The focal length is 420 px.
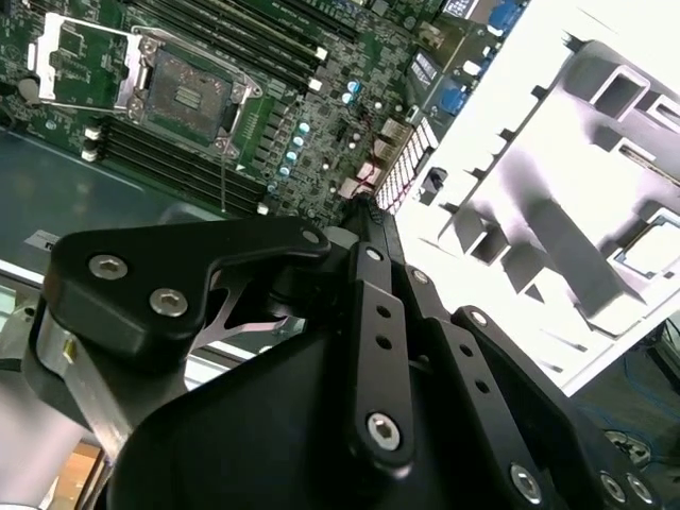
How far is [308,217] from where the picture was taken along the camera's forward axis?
38.5cm

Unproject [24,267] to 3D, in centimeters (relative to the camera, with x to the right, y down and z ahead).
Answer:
(-19.4, 1.0, 25.7)

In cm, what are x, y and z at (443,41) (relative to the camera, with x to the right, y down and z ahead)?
(6.0, -12.0, 23.8)

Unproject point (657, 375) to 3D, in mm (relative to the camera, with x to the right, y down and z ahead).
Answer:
(1272, 496, 1661)

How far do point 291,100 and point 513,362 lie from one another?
279 mm

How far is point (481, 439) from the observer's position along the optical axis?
0.07m

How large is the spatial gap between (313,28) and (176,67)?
108 millimetres

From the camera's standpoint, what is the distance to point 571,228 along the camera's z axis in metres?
0.35

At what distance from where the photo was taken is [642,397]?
1.74 meters

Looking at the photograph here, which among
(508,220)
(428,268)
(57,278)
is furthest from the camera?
(428,268)

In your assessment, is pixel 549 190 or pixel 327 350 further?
pixel 549 190

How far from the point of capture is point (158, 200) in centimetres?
36.8

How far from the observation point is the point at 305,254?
0.11 m

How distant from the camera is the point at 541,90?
336mm

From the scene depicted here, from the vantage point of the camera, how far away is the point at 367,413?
0.07 meters

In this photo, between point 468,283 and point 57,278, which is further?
point 468,283

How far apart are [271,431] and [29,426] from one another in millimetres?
449

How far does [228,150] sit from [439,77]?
19.8 cm

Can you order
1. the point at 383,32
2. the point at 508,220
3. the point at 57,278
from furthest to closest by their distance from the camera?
the point at 508,220 → the point at 383,32 → the point at 57,278

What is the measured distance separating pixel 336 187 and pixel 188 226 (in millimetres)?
278

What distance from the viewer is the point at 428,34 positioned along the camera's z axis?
0.25m

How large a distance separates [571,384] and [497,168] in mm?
316

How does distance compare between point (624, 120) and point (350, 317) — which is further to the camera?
point (624, 120)
